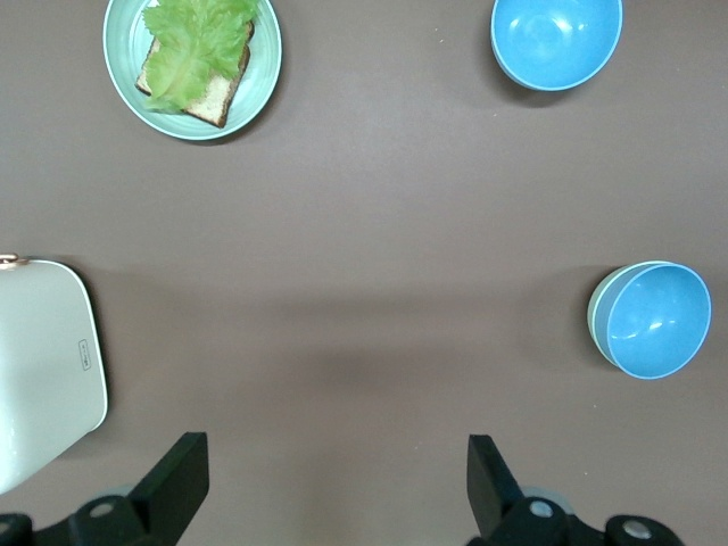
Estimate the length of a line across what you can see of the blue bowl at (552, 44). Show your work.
True size ≈ 12.5 cm
Edges: (493, 45), (615, 45)
Apparent size = 615 - 493 = 122 px
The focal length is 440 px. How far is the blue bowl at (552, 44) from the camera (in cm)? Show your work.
Distance from the camera = focal length × true size / apparent size = 440 × 12.5 / 122 = 45.1 cm
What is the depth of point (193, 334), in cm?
56.9
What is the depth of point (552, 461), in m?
0.590
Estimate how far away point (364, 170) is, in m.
0.529
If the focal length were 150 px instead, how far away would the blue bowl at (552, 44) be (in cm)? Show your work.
Distance from the camera = focal length × true size / apparent size = 150 × 12.5 / 122 = 15.4 cm
